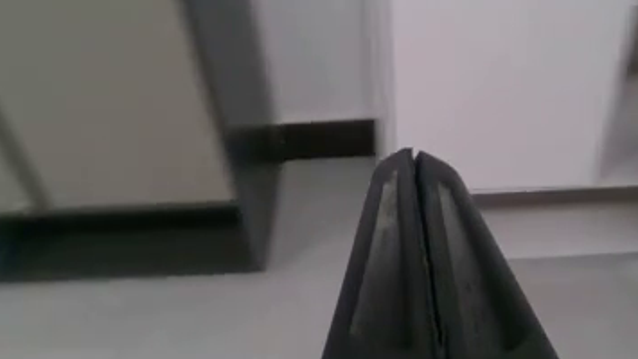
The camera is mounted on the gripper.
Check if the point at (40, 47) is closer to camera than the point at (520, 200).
yes

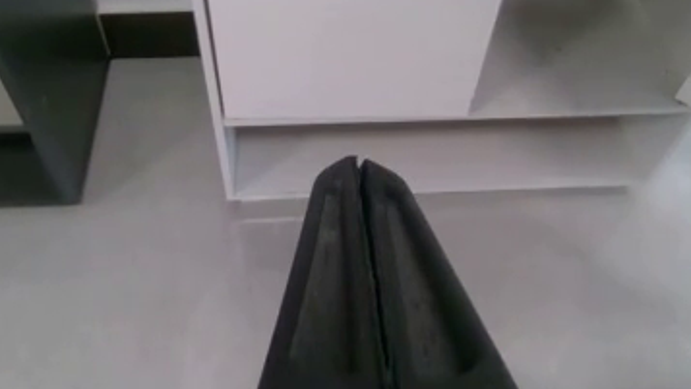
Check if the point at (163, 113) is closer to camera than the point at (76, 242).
no

